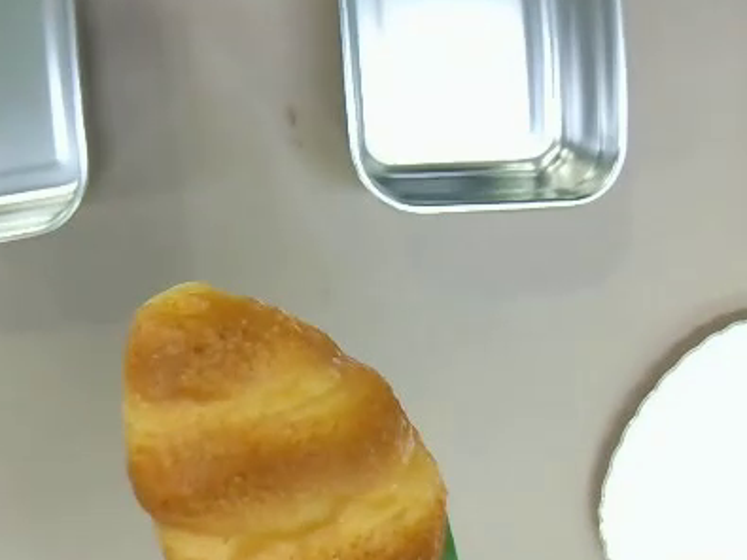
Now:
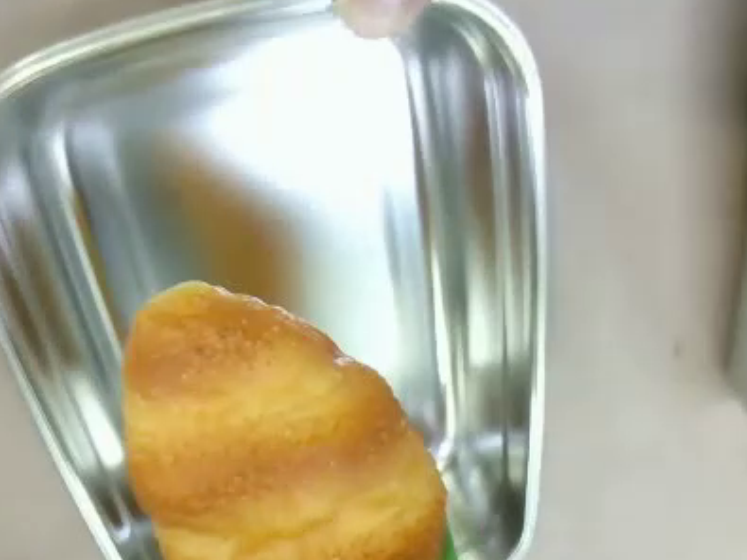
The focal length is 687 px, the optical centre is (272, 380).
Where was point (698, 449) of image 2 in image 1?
[349, 241]
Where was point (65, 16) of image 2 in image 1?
out of view
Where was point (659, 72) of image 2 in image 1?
out of view
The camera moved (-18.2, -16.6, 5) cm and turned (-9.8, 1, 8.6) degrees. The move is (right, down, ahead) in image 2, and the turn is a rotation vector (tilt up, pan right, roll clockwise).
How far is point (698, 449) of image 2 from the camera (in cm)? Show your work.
Match in image 1: (349, 241)
Lens distortion: too large to triangulate
Depth ≈ 27.9 cm
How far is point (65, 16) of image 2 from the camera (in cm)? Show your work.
Match in image 1: out of view, so can't triangulate
Depth ≈ 16.1 cm
